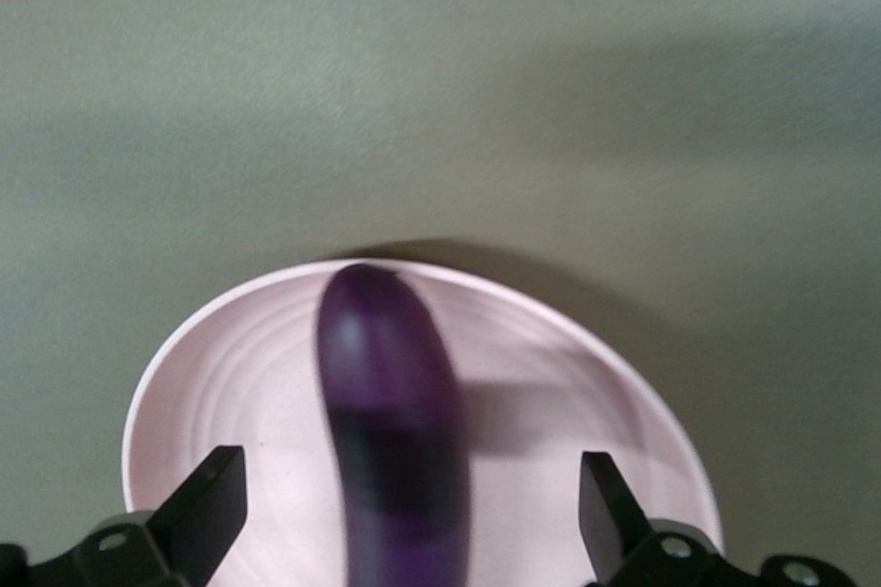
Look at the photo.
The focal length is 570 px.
How far is the purple eggplant laterally from where the fingertips are (cm)? Number only. Positive means right.
-0.5
Is the pink plate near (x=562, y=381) within a radius of 2.3 centimetres around the gripper fingertips? (yes/no)
no
how far up or down should you move the gripper, in its own frame, to line up on the purple eggplant (cm)? Number only. Count up as positive.
2.4
